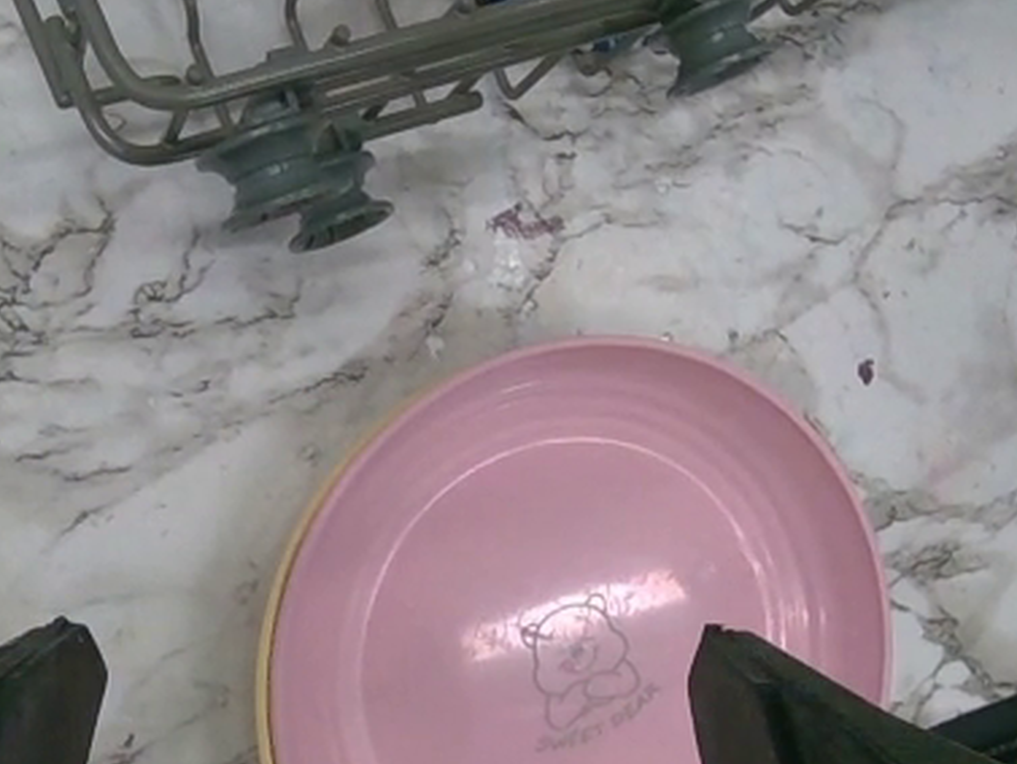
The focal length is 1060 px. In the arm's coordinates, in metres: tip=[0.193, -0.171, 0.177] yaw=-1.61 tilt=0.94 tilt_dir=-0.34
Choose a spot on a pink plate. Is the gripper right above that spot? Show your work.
Pink plate: at (513, 573)
Where the gripper would land: (201, 592)
Error right in the picture ≈ 0.093 m
Error up in the picture ≈ 0.005 m
Picture right, in the arm's axes = (cos(yaw), sin(yaw)) = (cos(-1.61), sin(-1.61)) = (-0.039, -0.999)
Picture up, in the arm's axes = (-sin(yaw), cos(yaw)) = (0.999, -0.039)
Move = error right × picture right + error up × picture up = 0.093 × (-0.039, -0.999) + 0.005 × (0.999, -0.039) = (0.001, -0.093) m
Goal = tip + move = (0.193, -0.171) + (0.001, -0.093) = (0.194, -0.264) m
Distance to move = √(0.001² + (-0.093)²) = 0.093 m
Lined up (within 0.02 m)? 0.093 ≥ 0.02, so no
